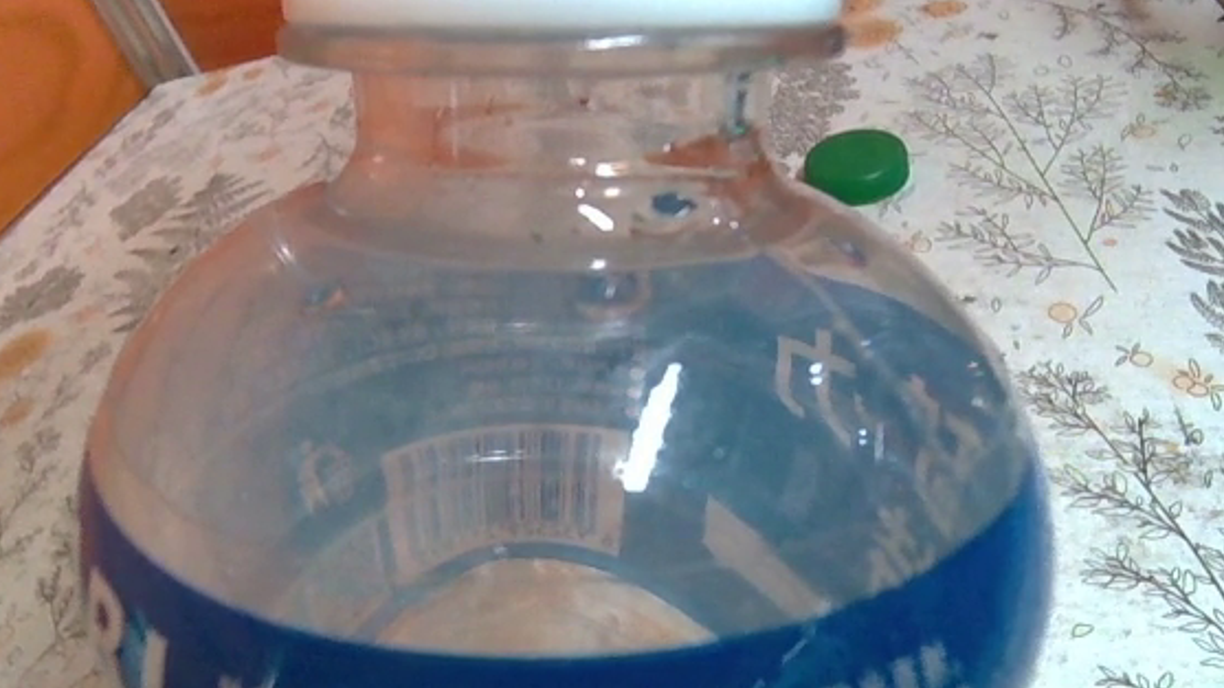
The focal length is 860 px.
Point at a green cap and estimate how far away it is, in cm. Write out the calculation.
Pixel: (858, 165)
Edge pixels: (805, 168), (908, 168)
Apparent size = 908 - 805 = 103 px
True size ≈ 3.9 cm
Distance = focal length × true size / apparent size = 860 × 3.9 / 103 = 32.6 cm
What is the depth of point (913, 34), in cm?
42.1
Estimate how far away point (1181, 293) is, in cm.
26.1
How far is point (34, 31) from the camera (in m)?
0.678
